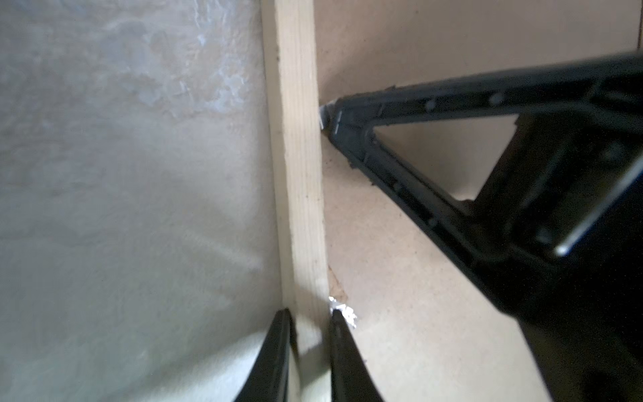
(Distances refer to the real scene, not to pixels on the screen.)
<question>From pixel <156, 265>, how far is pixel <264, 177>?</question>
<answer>Just about 4.9 centimeters.</answer>
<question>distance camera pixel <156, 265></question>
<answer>Roughly 8.2 centimeters.</answer>
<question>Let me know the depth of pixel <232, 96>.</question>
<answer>8.7 centimeters.</answer>
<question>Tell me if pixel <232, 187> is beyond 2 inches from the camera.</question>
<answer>Yes.</answer>
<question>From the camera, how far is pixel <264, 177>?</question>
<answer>Roughly 9.3 centimeters.</answer>
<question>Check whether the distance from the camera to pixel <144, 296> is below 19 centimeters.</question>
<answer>Yes.</answer>
